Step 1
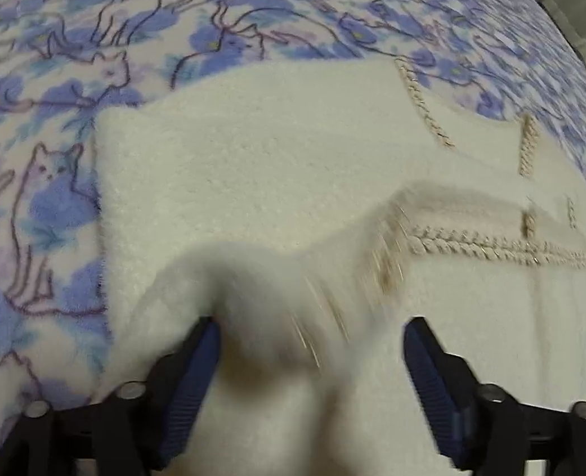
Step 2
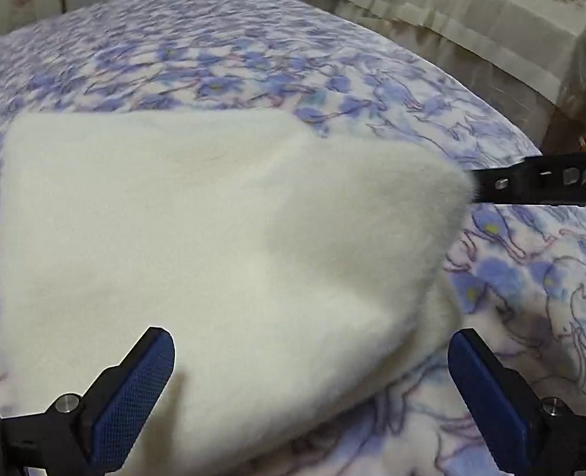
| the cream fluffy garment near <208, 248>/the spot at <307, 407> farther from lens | cream fluffy garment near <208, 248> |
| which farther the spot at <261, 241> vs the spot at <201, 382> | spot at <261, 241> |
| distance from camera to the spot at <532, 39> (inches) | 27.7 |
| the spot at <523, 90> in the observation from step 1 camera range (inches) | 14.8 |
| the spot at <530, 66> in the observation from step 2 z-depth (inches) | 29.1 |
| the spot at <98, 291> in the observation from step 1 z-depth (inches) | 6.2 |
